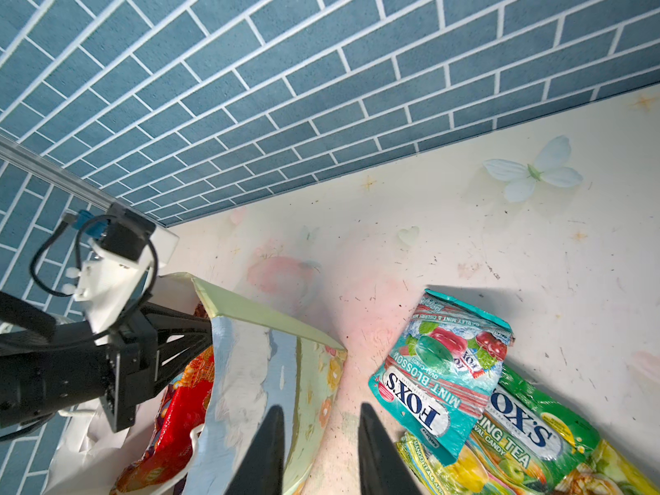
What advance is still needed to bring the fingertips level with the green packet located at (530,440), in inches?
Still 5 in.
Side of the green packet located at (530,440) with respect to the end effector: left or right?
Hmm, right.
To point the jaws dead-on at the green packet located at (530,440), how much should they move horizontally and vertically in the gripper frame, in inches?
Shift 9 in to the right and 8 in down.
